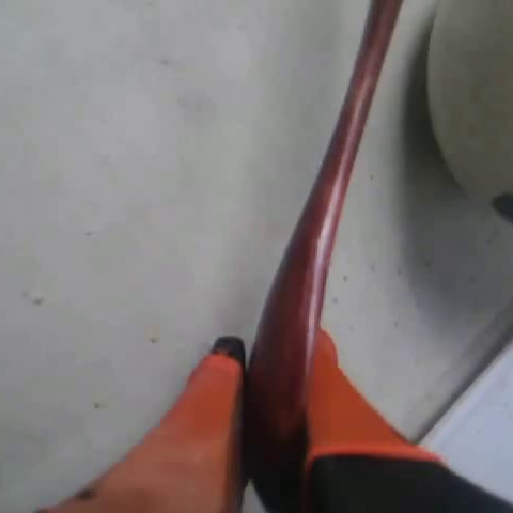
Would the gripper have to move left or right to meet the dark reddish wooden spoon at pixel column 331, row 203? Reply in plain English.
My answer: right.
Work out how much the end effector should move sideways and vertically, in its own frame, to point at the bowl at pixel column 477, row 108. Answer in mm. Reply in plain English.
It's 55 millimeters to the right and 56 millimeters up in the gripper's frame.
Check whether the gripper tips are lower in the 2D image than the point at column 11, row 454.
No.
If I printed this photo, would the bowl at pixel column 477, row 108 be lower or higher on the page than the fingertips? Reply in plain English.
The bowl at pixel column 477, row 108 is higher in the photo.
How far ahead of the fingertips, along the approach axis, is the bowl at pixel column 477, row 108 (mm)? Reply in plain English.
About 38 millimeters.
